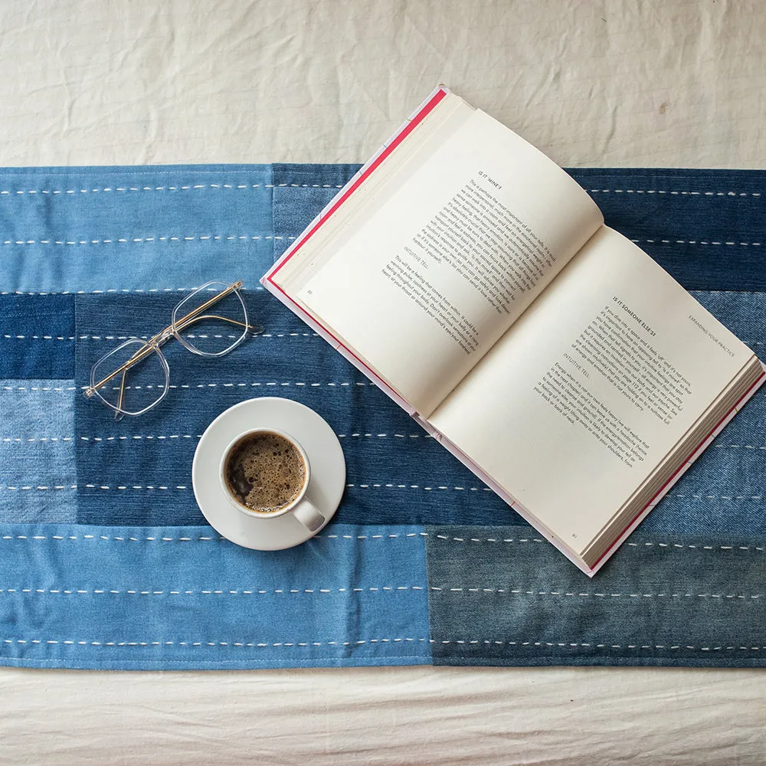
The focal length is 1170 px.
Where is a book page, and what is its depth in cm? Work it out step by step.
Pixel: (593, 387)
Edges: (503, 486), (680, 286)
Span in the image = √((680 − 503)² + (486 − 286)²) = 267 px
Actual span ≈ 20.2 cm
Depth = focal length × actual span ÷ span in the image = 1170 × 20.2 ÷ 267 = 88.5 cm
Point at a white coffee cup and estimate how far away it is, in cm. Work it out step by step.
Pixel: (294, 504)
Edges: (229, 443), (319, 526)
Span in the image = √((319 − 229)² + (526 − 443)²) = 122 px
Actual span ≈ 8.9 cm
Depth = focal length × actual span ÷ span in the image = 1170 × 8.9 ÷ 122 = 85.4 cm
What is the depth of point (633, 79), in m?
0.929
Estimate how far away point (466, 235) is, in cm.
87.1
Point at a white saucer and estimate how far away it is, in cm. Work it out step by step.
Pixel: (292, 427)
Edges: (211, 525), (323, 420)
Span in the image = √((323 − 211)² + (525 − 420)²) = 154 px
Actual span ≈ 11.7 cm
Depth = focal length × actual span ÷ span in the image = 1170 × 11.7 ÷ 154 = 88.9 cm
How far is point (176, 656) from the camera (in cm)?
88.3
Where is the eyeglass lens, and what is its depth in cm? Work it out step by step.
Pixel: (133, 378)
Edges: (100, 398), (164, 358)
Span in the image = √((164 − 100)² + (398 − 358)²) = 75 px
Actual span ≈ 5.8 cm
Depth = focal length × actual span ÷ span in the image = 1170 × 5.8 ÷ 75 = 90.5 cm
